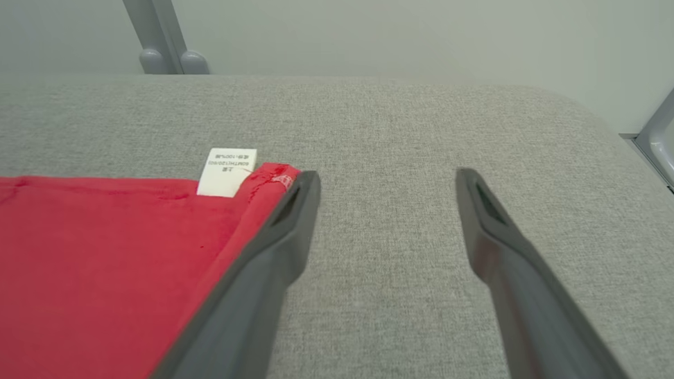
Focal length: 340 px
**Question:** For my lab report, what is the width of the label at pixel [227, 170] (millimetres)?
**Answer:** 28

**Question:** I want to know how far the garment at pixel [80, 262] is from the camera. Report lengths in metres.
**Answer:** 0.16

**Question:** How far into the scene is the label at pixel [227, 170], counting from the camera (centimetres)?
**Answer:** 20

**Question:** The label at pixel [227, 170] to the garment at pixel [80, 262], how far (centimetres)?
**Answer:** 8

